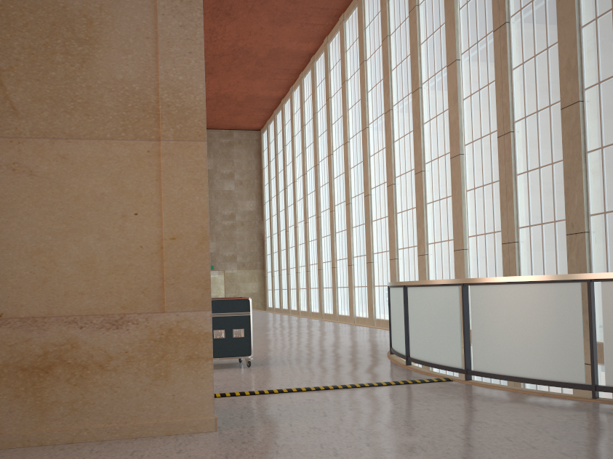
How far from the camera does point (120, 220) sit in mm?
7613

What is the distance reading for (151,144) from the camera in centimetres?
779

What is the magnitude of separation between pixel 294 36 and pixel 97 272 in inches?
1400

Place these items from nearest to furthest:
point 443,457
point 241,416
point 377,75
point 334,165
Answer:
point 443,457
point 241,416
point 377,75
point 334,165

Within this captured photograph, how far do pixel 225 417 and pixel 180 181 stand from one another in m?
3.16

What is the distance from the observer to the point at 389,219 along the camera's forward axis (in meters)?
30.7

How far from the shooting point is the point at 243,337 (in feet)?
45.7

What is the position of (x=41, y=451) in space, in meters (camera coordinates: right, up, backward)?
(-2.89, -2.42, -6.84)

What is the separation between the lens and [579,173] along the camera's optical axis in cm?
1743

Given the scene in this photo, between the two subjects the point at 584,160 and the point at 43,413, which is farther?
the point at 584,160

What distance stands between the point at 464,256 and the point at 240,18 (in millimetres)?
21566

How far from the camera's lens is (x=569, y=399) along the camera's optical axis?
8.94m

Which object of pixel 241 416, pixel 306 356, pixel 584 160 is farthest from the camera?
pixel 584 160

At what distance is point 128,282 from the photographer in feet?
24.8

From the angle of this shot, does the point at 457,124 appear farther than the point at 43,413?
Yes

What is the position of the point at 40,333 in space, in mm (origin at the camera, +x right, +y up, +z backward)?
(-3035, -1188, -7241)

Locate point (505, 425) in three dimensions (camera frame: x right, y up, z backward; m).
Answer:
(2.32, -2.30, -7.41)

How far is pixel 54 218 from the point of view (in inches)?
293

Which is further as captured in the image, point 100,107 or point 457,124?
point 457,124

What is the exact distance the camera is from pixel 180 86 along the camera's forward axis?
7.92m

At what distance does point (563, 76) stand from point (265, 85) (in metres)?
34.1

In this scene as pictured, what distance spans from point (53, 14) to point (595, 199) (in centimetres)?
1418

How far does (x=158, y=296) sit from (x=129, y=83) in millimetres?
2576
